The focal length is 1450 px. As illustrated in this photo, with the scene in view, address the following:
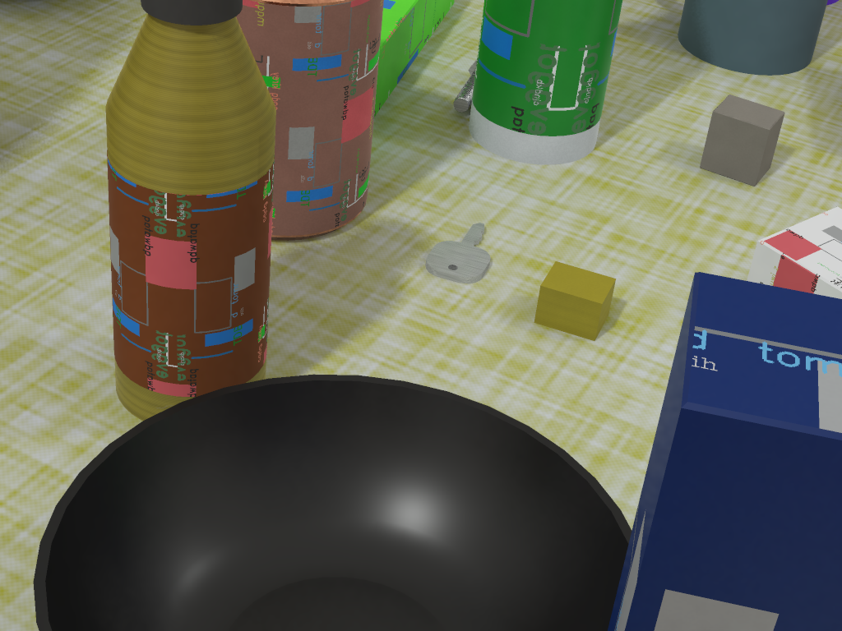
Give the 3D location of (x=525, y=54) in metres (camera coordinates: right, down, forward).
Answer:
(0.046, -0.115, 0.641)

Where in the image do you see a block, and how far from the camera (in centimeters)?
(742, 140), 66.4 centimeters

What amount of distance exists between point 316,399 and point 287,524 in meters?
0.040

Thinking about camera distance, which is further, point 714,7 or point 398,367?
point 714,7

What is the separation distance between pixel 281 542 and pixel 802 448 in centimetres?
25.0

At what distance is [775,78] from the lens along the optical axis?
0.772 meters

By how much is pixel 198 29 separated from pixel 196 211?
56 millimetres

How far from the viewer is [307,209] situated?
587mm

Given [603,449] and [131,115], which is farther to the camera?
[603,449]

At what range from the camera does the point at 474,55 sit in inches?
29.92

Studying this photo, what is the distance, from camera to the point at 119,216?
457 millimetres

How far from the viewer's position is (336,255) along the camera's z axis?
0.592 metres

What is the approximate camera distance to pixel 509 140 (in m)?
0.667

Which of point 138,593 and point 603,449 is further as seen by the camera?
point 603,449

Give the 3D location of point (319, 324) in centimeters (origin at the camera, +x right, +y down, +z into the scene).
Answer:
(-3.9, 0.4, 55.2)

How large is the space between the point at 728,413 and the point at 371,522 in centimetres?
24.3

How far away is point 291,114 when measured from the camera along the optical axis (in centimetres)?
56.0

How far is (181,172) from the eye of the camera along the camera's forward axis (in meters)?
0.437
